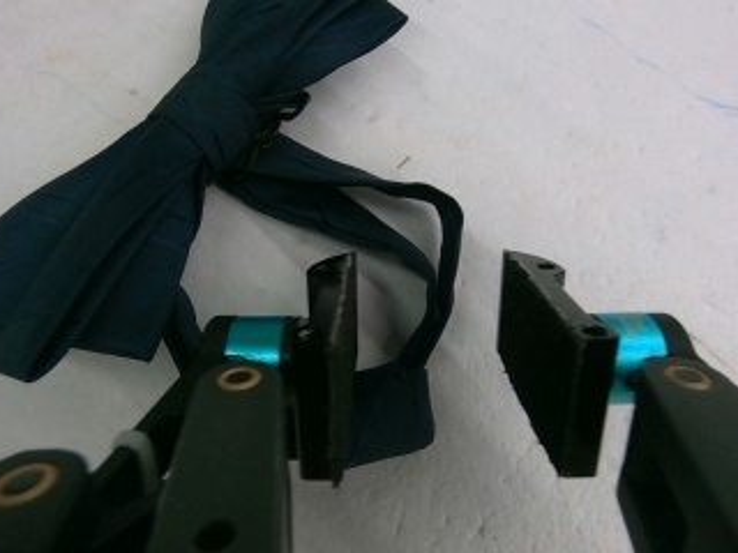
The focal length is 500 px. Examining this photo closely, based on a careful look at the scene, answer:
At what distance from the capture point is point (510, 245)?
0.413 feet

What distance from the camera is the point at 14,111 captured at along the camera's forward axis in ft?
0.403

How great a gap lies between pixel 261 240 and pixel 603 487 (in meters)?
0.097

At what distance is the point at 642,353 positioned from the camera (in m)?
0.070

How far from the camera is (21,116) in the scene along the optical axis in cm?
12.3

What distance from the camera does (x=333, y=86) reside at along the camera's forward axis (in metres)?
0.134

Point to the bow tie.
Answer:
[137, 194]

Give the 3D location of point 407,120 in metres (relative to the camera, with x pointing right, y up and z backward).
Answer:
(0.010, 0.041, -0.133)

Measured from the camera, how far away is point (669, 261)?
12.9 cm

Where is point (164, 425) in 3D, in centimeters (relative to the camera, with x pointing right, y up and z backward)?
(-2.7, -2.0, -6.6)

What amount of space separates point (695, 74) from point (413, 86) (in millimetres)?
86

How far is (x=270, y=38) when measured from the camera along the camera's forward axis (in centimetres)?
10.8

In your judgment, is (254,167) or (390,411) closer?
(390,411)

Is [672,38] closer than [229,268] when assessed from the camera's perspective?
No

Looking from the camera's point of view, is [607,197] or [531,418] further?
[607,197]

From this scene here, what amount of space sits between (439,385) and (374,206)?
4.7 cm

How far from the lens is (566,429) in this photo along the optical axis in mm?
71

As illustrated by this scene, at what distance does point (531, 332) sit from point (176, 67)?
11.1cm
